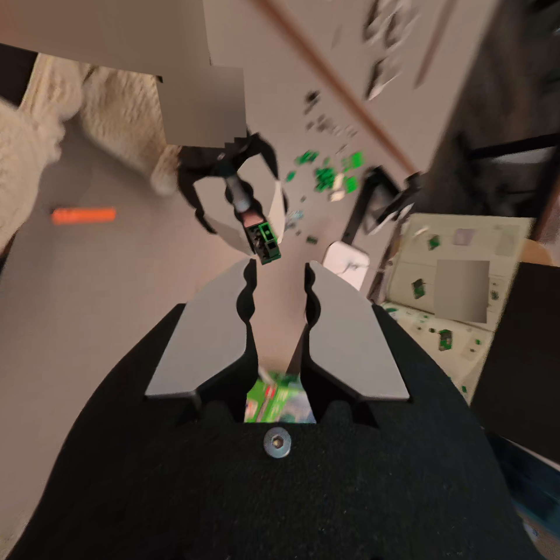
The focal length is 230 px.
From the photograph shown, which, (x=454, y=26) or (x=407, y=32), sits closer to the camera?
(x=407, y=32)

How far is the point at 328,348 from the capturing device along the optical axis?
0.246ft

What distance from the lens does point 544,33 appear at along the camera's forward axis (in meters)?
2.245

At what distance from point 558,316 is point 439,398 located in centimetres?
46.4

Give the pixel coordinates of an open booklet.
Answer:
[454,288]

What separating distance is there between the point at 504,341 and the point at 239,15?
69.9 centimetres

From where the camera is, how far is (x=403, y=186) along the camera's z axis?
2.331 ft

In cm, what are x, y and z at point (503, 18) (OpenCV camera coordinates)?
(179.2, -209.3, 188.1)

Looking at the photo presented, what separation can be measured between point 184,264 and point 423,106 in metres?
0.743

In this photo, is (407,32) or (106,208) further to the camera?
(407,32)

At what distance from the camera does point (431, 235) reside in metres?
0.455

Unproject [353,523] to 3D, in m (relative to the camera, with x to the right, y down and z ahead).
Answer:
(0.012, 0.041, 0.039)

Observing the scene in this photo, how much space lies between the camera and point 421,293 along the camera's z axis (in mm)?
446

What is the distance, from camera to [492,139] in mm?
2210

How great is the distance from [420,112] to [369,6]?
26.9cm

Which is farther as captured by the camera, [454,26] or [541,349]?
[454,26]

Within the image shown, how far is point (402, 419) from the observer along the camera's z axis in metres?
0.057

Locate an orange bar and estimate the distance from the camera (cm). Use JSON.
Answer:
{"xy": [83, 215], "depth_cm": 35.1}

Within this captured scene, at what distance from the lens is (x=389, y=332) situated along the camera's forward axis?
0.081 m
